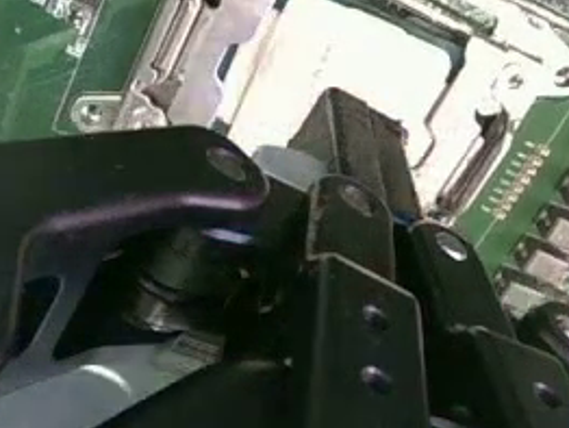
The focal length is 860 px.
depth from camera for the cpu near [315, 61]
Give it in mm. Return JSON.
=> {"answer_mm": 188}
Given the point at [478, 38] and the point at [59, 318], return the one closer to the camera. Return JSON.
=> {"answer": "point at [59, 318]"}
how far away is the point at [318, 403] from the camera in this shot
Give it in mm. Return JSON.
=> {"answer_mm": 77}
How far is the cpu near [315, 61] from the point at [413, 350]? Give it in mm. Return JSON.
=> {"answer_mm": 108}
